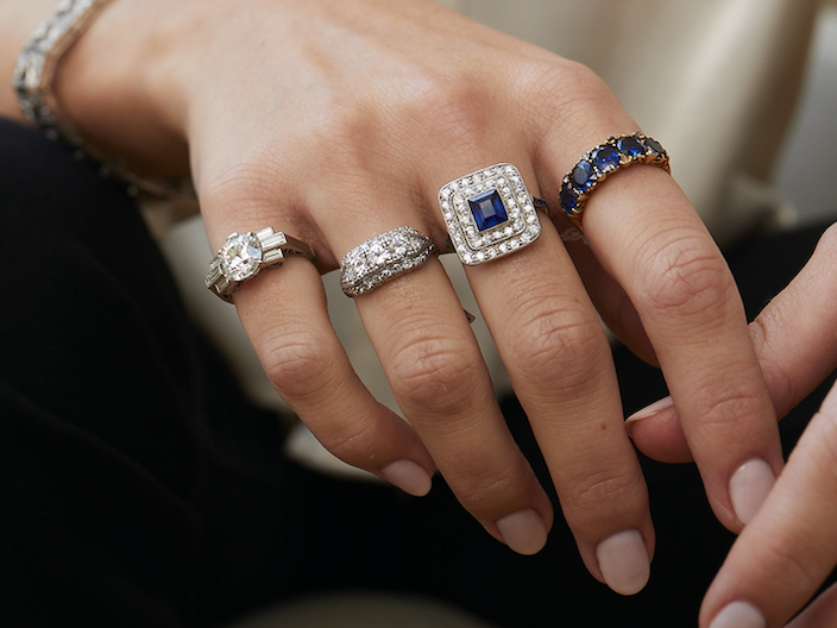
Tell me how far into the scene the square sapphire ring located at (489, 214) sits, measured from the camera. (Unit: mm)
183 mm
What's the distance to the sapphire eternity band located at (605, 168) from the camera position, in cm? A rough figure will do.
19 cm
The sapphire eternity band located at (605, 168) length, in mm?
19 mm
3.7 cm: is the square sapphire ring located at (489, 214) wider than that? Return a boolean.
false
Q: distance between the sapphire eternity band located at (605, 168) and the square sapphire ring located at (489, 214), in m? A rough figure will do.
0.02 m
